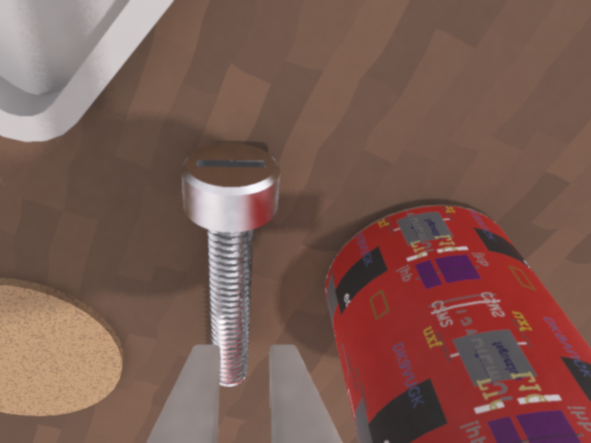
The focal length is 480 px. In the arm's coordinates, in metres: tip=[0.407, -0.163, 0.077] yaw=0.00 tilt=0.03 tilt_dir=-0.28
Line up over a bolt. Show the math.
Bolt: pixel (230, 205)
Where the gripper would land: (241, 225)
Offset right in the image: about -0.004 m
Offset up in the image: about 0.016 m
Image right, in the arm's axes = (cos(yaw), sin(yaw)) = (cos(0.00), sin(0.00)) = (1.000, 0.000)
Image up, in the arm's axes = (-sin(yaw), cos(yaw)) = (0.000, 1.000)
Move = offset right * image right + offset up * image up = -0.004 * (1.000, 0.000) + 0.016 * (0.000, 1.000) = (-0.004, 0.016) m
Goal = tip + move = (0.407, -0.163) + (-0.004, 0.016) = (0.403, -0.147) m
Distance to move = sqrt((-0.004)^2 + 0.016^2) = 0.016 m
Lined up before the move (within 0.02 m)? 0.016 < 0.02, so yes
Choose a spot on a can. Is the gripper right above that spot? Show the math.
Can: pixel (463, 340)
Where the gripper would land: (241, 225)
Offset right in the image: about 0.057 m
Offset up in the image: about -0.005 m
Image right, in the arm's axes = (cos(yaw), sin(yaw)) = (cos(0.00), sin(0.00)) = (1.000, 0.000)
Image up, in the arm's axes = (-sin(yaw), cos(yaw)) = (0.000, 1.000)
Move = offset right * image right + offset up * image up = 0.057 * (1.000, 0.000) + (-0.005) * (0.000, 1.000) = (0.057, -0.005) m
Goal = tip + move = (0.407, -0.163) + (0.057, -0.005) = (0.464, -0.168) m
Distance to move = sqrt(0.057^2 + (-0.005)^2) = 0.057 m
Lined up (within 0.02 m)? 0.057 >= 0.02, so no
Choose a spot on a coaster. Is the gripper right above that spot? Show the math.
Coaster: pixel (14, 346)
Where the gripper would land: (241, 225)
Offset right in the image: about -0.099 m
Offset up in the image: about -0.076 m
Image right, in the arm's axes = (cos(yaw), sin(yaw)) = (cos(0.00), sin(0.00)) = (1.000, 0.000)
Image up, in the arm's axes = (-sin(yaw), cos(yaw)) = (0.000, 1.000)
Move = offset right * image right + offset up * image up = -0.099 * (1.000, 0.000) + (-0.076) * (0.000, 1.000) = (-0.099, -0.076) m
Goal = tip + move = (0.407, -0.163) + (-0.099, -0.076) = (0.308, -0.239) m
Distance to move = sqrt((-0.099)^2 + (-0.076)^2) = 0.125 m
Lined up (within 0.02 m)? 0.125 >= 0.02, so no
